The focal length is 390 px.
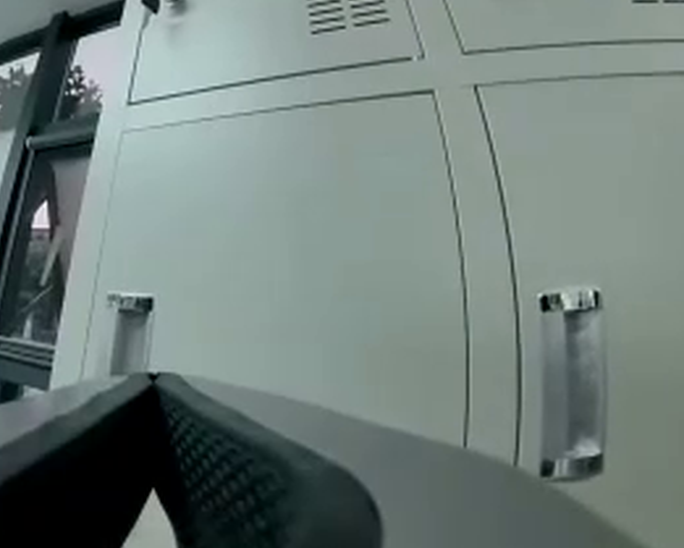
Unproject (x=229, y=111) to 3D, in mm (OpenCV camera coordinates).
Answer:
(-83, -128, 290)

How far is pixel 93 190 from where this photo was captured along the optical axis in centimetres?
28.1

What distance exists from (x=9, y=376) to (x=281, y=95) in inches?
50.09

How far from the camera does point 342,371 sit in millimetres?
254

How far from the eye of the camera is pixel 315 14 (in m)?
0.305

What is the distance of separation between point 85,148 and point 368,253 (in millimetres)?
1305

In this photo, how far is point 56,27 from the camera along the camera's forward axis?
118.3 cm

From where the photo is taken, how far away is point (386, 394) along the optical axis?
0.251 metres

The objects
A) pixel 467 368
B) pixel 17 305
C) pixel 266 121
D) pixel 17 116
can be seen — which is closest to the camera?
pixel 467 368

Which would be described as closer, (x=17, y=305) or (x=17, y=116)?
(x=17, y=305)

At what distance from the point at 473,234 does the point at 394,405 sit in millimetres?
112

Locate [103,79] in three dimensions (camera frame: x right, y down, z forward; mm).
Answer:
(-902, -766, 1241)

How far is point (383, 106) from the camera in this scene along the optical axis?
0.285 meters

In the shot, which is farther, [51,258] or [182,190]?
[51,258]

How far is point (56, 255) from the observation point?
1.148 metres

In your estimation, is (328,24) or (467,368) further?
(328,24)

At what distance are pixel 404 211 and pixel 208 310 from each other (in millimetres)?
145

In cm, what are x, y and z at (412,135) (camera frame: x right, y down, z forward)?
(5.3, -9.3, 28.0)

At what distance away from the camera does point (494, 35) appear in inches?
11.50

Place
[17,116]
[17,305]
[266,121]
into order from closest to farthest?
[266,121] → [17,305] → [17,116]

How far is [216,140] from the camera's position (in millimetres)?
286

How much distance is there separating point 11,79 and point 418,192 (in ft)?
6.580

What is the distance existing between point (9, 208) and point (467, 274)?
1.416 m
